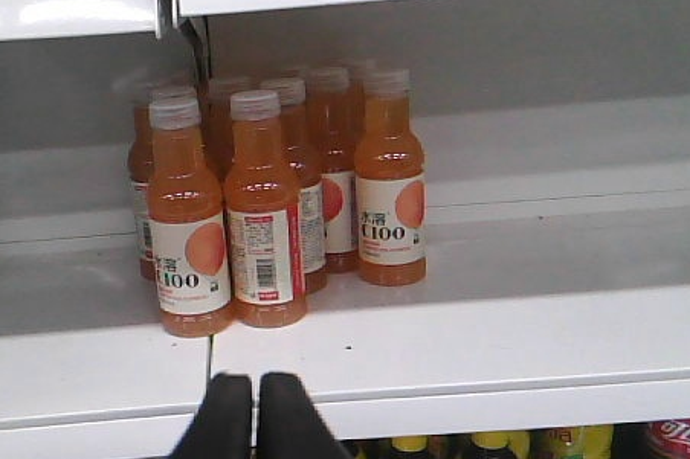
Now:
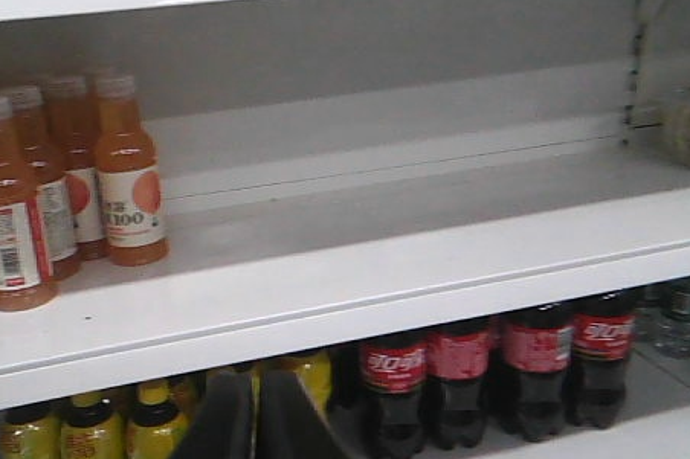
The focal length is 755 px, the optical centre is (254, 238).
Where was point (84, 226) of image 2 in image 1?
[334, 235]
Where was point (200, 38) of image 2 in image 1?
[478, 27]
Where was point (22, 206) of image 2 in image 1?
[283, 214]
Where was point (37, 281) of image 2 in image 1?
[290, 297]
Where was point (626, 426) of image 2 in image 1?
out of view
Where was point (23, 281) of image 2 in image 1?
[277, 296]
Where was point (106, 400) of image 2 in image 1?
hidden
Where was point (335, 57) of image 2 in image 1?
[640, 51]
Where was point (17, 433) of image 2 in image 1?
hidden
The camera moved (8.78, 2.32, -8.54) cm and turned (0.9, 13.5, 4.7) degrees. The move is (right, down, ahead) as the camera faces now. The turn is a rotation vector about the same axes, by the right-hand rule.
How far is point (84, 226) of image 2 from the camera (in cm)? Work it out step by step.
In image 1: (334, 235)
Lens distortion: small
With the camera's turn undone = (334, 235) rotated by (-0.9, -13.5, -4.7) degrees = (155, 248)
Disparity in x = 155 − 84 = 71 px
Pixels from centre = 155 − 254 = -99 px
Depth = (focal length × move right − pixels from centre × move ahead) / disparity = (755 × 8.78 − (-99) × (-8.54)) / 71 = (6628.9 − 845.46) / 71 = 5783.44 / 71 = 81.5 cm
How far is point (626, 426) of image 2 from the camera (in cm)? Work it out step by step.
In image 1: out of view, so can't triangulate
Depth by eye ≈ 96.5 cm
